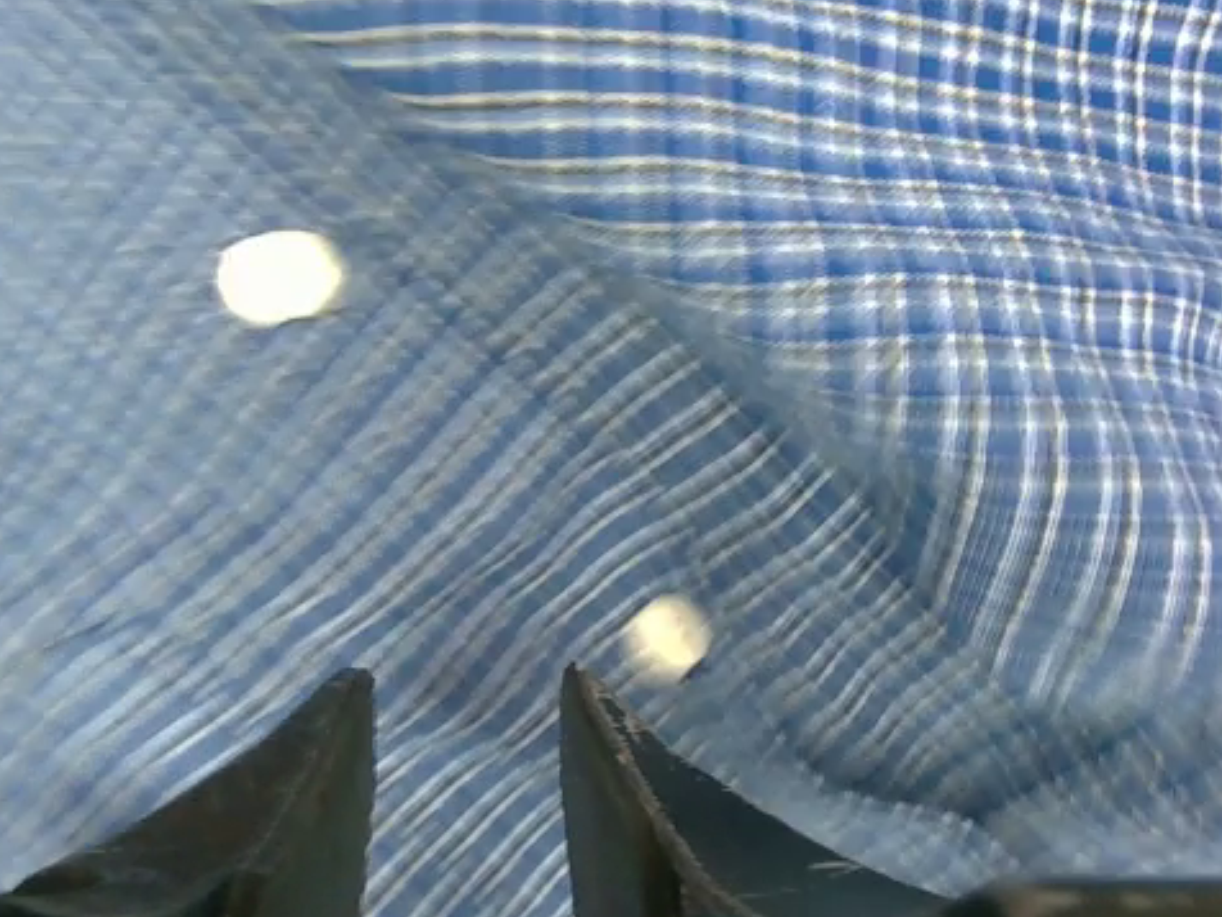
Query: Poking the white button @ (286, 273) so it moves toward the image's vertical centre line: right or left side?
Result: left
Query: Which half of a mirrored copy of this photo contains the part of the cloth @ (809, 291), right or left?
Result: left
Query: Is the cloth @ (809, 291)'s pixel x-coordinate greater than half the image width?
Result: yes
